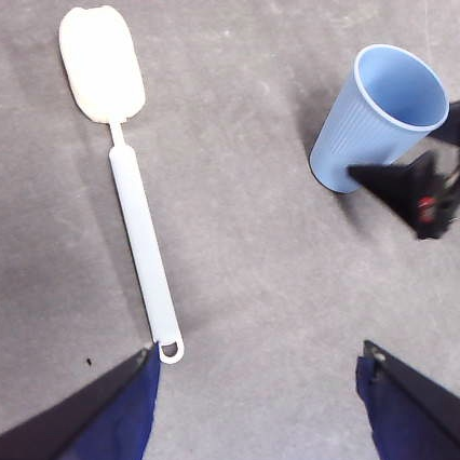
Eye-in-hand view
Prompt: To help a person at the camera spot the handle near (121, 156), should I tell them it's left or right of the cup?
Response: left

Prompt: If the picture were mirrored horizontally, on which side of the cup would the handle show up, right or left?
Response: right

